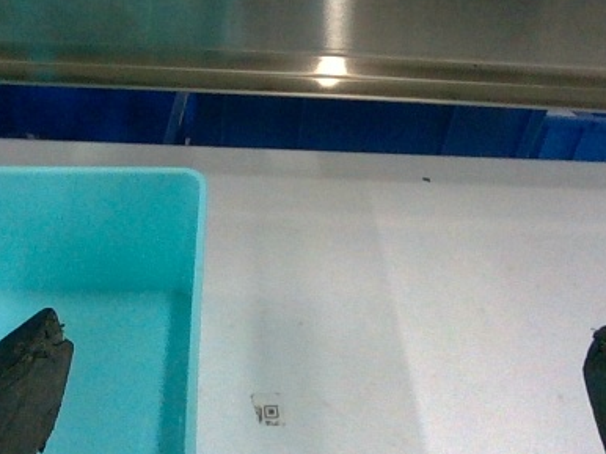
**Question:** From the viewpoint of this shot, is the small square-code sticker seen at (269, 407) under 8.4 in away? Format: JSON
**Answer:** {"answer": false}

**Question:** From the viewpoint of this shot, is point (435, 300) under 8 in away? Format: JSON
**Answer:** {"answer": false}

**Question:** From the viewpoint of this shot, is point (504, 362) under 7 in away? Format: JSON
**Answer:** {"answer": false}

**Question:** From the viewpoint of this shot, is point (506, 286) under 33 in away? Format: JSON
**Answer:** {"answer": true}

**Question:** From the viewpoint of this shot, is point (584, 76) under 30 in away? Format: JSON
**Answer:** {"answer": true}

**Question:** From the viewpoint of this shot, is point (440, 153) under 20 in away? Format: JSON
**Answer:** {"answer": false}

